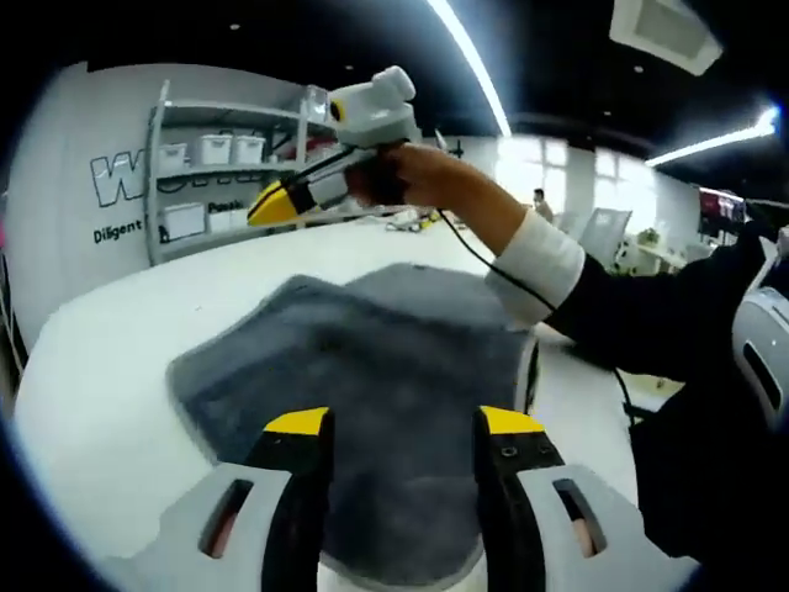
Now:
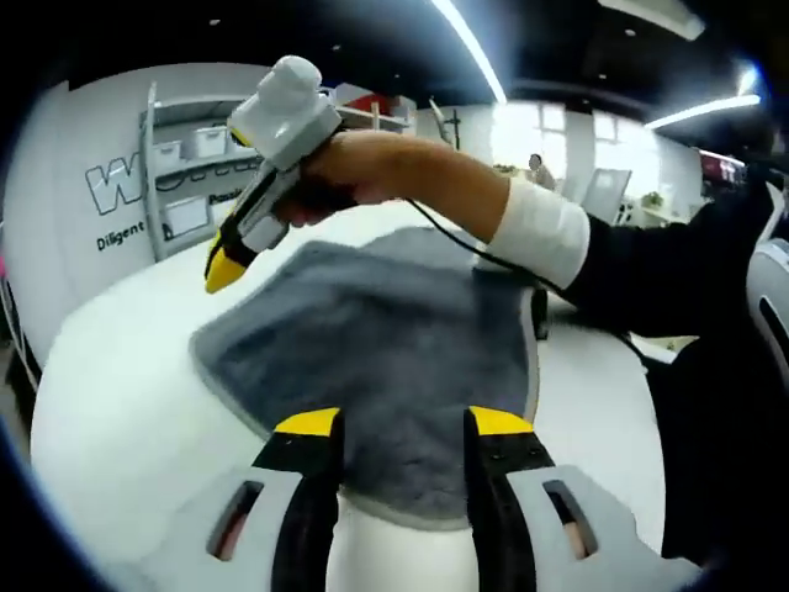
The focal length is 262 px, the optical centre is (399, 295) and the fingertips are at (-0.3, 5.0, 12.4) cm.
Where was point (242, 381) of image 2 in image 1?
[217, 425]
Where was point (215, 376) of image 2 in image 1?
[189, 415]
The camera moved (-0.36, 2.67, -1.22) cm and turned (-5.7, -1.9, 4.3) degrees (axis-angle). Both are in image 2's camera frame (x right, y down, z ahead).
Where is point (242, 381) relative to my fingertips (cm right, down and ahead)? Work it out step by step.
Same point in image 1: (217, 425)
Lens distortion: too large to triangulate
Depth ≈ 17.7 cm
Right of the camera ≈ -12.7 cm
Down from the camera ≈ 7.0 cm
Offset = (right, down, depth) − fingertips = (-12.7, 7.0, 17.7) − (-0.3, 5.0, 12.4) = (-12.4, 2.0, 5.3) cm
Between the fingers? no
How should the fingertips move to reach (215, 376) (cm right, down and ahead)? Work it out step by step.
Same point in image 1: (189, 415)
Lens distortion: too large to triangulate
Depth ≈ 18.0 cm
Right of the camera ≈ -16.1 cm
Down from the camera ≈ 7.1 cm
Offset = (right, down, depth) − fingertips = (-16.1, 7.1, 18.0) − (-0.3, 5.0, 12.4) = (-15.8, 2.1, 5.6) cm
Between the fingers? no
